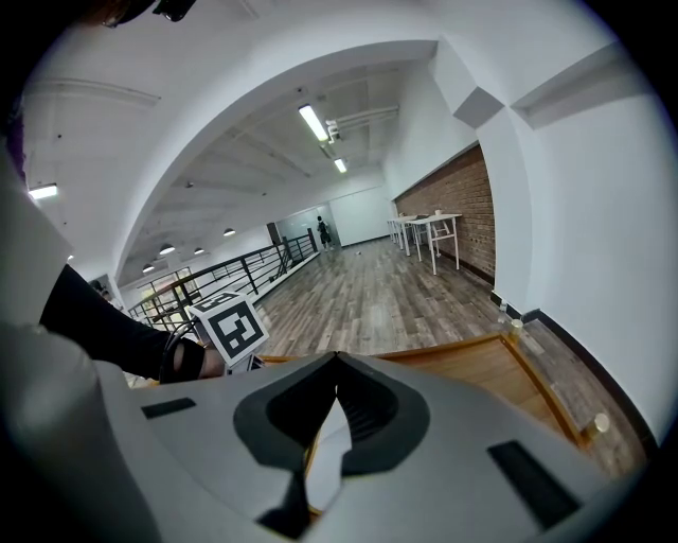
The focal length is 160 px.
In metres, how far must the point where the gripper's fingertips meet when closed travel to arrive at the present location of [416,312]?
1.558

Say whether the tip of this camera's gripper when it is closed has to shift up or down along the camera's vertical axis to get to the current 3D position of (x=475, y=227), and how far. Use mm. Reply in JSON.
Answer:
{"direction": "up", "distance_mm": 608}

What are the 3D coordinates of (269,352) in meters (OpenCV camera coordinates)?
(-0.692, 0.793, 1.490)

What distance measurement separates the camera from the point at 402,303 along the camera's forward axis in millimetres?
1650

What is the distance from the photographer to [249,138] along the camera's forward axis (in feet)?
7.703

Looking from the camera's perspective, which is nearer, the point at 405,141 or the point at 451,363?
the point at 451,363

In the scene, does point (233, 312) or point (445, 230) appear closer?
point (233, 312)

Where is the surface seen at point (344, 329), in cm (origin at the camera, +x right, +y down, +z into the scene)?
(7.8, 53.1, 153.8)

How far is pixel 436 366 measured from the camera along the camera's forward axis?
0.247 metres

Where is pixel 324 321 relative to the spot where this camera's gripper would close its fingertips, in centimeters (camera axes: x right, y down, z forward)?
(-13.2, 47.4, 167.2)

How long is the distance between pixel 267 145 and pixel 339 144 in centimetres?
178.6

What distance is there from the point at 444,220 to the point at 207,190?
5270mm

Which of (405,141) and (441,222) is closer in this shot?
(441,222)

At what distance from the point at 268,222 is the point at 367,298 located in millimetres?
4518

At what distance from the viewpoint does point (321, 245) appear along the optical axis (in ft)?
17.305

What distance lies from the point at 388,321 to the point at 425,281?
90.7cm

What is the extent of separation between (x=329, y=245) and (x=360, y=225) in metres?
1.250

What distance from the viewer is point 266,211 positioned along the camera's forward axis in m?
4.929

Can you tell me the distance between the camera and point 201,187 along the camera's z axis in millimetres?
2983

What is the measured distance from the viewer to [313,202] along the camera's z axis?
5.029 meters

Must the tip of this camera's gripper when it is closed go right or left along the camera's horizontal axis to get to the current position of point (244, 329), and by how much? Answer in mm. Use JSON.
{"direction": "left", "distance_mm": 106}

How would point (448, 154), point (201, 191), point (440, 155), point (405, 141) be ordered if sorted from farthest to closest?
point (201, 191)
point (405, 141)
point (440, 155)
point (448, 154)

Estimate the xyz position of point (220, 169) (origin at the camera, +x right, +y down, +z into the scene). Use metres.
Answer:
(-2.706, -2.481, 2.858)

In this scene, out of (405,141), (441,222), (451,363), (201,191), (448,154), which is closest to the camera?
(451,363)

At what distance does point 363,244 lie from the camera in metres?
5.471

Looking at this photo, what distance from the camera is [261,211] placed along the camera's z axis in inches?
192.28

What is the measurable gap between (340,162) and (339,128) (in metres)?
1.896
